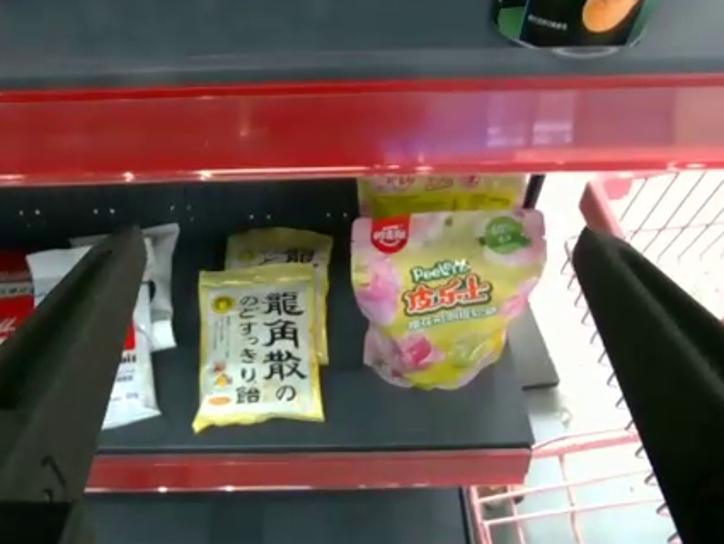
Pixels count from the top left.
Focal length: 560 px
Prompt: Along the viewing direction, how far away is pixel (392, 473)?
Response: 56.8 cm

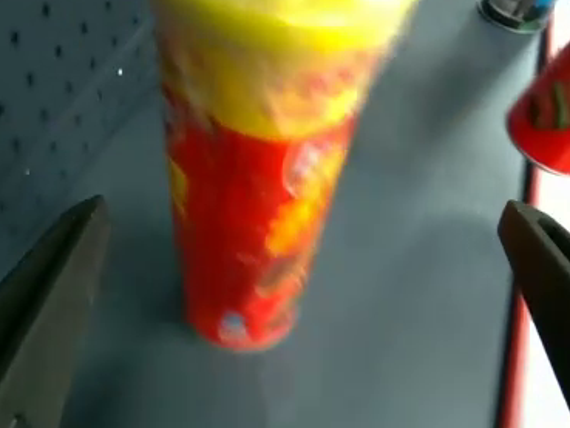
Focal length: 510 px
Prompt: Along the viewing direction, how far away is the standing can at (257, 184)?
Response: 15.8 cm

